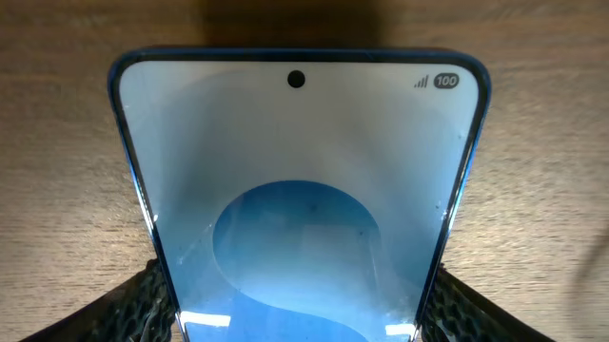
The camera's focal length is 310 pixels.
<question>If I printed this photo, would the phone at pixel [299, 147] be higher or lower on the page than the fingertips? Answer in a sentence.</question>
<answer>In the photo, the phone at pixel [299, 147] appears higher than the fingertips.</answer>
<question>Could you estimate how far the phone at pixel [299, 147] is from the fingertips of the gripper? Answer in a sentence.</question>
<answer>Measured at the fingertips, my distance to the phone at pixel [299, 147] is 4.8 cm.</answer>
